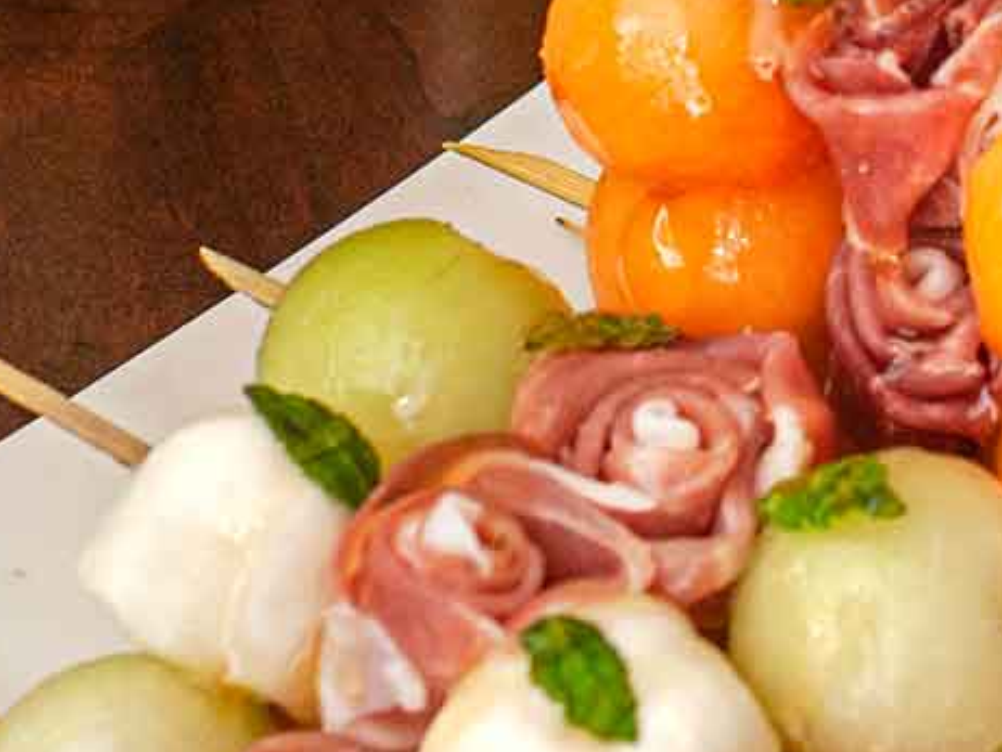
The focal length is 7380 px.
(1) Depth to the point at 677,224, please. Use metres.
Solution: 0.591 m.
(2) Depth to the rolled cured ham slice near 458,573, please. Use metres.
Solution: 0.552 m.
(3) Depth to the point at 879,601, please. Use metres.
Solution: 0.553 m.
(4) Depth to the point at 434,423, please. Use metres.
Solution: 0.579 m.
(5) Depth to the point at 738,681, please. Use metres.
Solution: 0.551 m.
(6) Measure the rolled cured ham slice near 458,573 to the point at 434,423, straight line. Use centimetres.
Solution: 3.0 cm.
